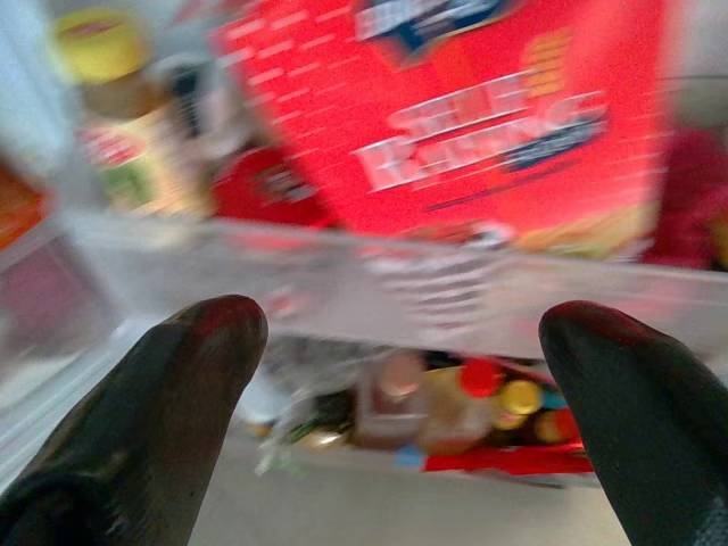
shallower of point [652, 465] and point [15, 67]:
Point [652, 465]
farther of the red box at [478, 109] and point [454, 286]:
Point [454, 286]
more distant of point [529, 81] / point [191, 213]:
Point [191, 213]
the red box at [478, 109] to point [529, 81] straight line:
0.018 m
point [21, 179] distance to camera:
0.381 m
